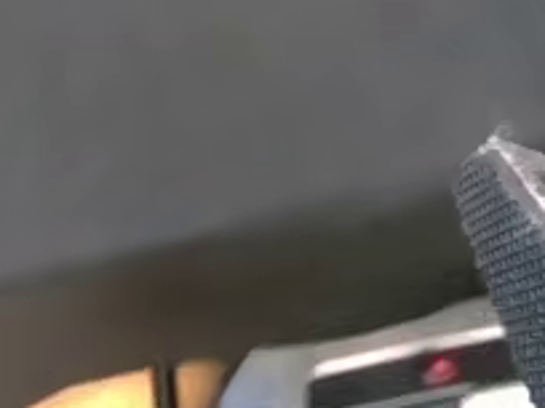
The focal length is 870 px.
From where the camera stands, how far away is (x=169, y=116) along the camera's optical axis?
0.458 meters

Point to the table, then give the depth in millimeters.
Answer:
(4, 41), 460 millimeters

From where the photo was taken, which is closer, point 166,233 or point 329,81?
point 166,233

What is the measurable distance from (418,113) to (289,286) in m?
0.110

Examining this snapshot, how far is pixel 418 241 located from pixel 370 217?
1.10 inches

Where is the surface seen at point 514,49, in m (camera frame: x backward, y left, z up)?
(-0.499, -0.119, 0.078)

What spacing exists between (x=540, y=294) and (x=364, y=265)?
34.5 cm

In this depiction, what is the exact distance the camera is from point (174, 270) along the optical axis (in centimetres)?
43.0

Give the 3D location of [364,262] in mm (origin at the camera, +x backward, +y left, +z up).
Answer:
(-460, -43, -30)

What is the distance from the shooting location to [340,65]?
0.483m

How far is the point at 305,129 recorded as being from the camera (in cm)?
46.6

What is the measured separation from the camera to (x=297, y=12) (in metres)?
0.491

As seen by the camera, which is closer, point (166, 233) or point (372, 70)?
point (166, 233)

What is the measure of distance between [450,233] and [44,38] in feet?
0.766

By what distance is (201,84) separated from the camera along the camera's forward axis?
46.8 cm

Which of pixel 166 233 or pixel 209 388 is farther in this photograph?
pixel 209 388

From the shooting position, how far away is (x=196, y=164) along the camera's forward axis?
450 millimetres

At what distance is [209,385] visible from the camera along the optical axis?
0.480m
